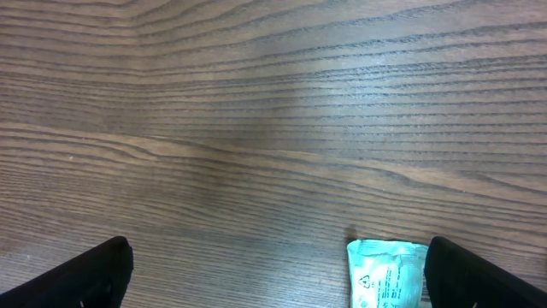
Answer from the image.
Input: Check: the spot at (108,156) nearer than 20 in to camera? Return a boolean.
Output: True
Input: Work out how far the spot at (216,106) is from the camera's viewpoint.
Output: Depth: 8.3 in.
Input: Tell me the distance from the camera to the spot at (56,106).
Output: About 8.7 in from the camera.
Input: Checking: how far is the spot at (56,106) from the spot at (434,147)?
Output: Best guess: 11.6 in.
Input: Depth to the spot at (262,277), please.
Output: Approximately 9.0 in.
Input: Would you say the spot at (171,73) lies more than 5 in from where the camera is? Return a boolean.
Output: True
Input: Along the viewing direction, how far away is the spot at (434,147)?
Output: Somewhere near 7.9 in.
